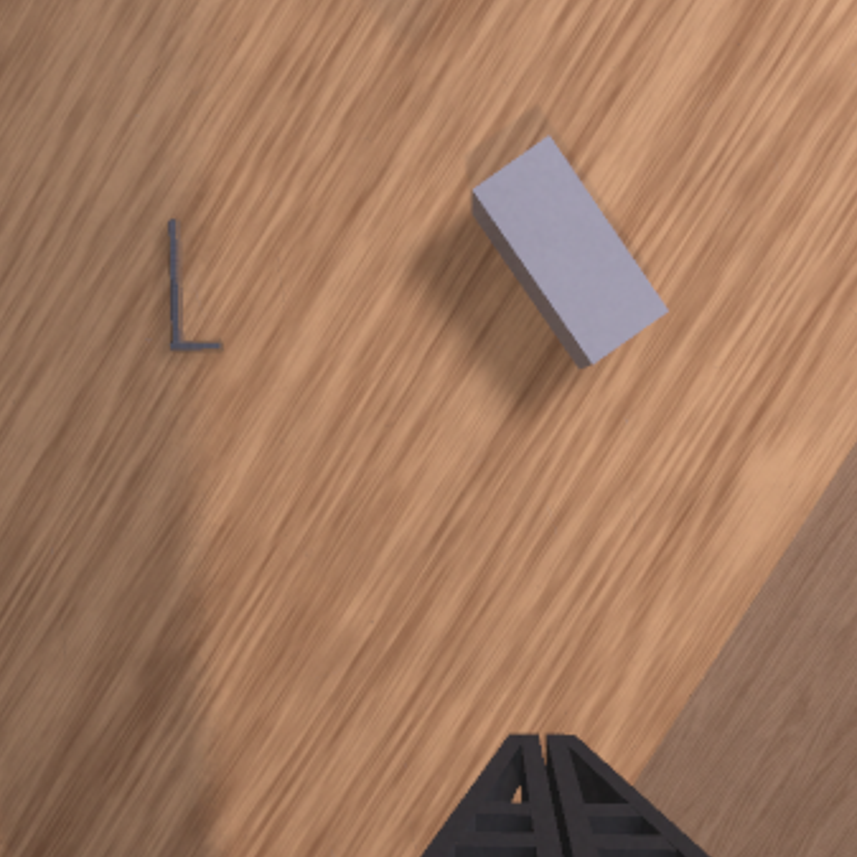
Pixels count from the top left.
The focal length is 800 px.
would 5 in of forward travel leave the gripper short of the block
Yes or no?
yes
would 6.9 in of forward travel leave the gripper short of the hex key
Yes or no?
yes
would 28 in of forward travel leave the gripper short of the spot at (75,219)
Yes or no?
no
would 7 in of forward travel leave the gripper short of the spot at (593,471)
Yes or no?
yes
